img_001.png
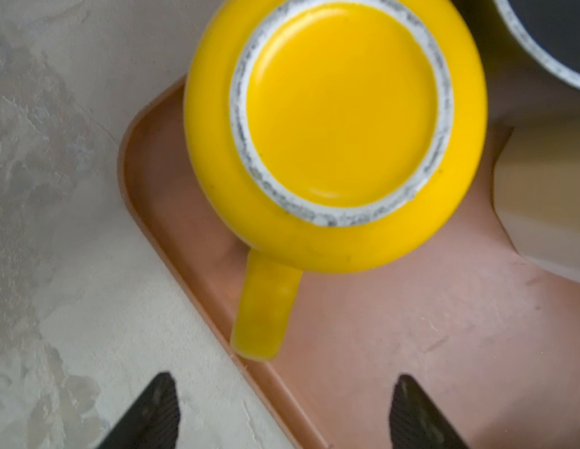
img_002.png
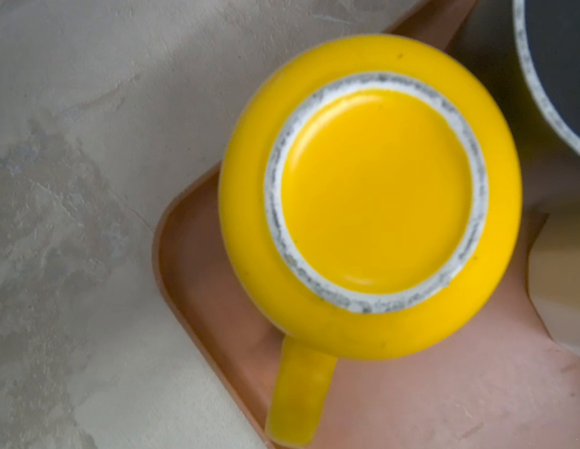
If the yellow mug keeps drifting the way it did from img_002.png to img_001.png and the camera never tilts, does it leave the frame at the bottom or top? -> top
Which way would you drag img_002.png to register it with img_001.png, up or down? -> up
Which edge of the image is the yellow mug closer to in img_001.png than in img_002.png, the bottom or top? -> top
